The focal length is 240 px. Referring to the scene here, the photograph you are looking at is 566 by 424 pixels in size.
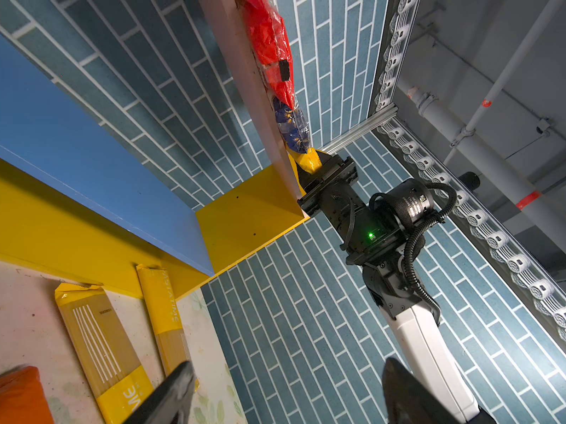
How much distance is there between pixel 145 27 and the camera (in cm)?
44.4

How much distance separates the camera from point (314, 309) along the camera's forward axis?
0.760 m

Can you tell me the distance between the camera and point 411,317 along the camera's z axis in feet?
0.983

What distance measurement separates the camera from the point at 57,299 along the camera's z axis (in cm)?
33.8

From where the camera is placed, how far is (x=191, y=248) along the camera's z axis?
1.753ft

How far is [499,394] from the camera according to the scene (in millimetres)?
582

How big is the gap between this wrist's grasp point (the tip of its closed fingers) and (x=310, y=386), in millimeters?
740

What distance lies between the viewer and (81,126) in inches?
15.44

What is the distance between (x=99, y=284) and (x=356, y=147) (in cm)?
88.9

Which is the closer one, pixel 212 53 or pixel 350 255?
pixel 350 255

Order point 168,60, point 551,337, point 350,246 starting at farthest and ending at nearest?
point 551,337 > point 168,60 > point 350,246

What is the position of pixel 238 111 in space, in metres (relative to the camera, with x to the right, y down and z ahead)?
(-0.116, -0.245, 0.655)

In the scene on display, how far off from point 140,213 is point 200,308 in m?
0.423

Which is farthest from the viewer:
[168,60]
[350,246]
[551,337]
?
[551,337]

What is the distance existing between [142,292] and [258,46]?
49.7 cm

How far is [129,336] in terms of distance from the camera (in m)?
0.432

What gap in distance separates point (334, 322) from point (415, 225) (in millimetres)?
522

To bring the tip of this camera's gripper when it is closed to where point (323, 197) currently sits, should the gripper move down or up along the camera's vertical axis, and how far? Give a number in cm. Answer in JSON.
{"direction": "up", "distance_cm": 7.6}

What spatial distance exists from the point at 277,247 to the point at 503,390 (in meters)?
0.739

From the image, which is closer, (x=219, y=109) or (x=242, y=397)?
(x=219, y=109)

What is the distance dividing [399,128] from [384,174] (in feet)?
0.659

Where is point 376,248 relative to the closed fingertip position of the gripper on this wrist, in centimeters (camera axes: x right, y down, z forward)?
(12.4, -1.1, 22.0)

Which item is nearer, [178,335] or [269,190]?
[178,335]

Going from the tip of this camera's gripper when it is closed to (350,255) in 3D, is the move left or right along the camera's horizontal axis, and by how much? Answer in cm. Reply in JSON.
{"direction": "right", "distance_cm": 9.6}

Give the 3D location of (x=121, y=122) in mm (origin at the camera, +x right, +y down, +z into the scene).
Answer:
(-347, -177, 536)

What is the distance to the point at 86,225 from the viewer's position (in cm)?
47.4

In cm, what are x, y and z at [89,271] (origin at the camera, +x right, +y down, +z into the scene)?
(-34.2, 9.9, 42.2)
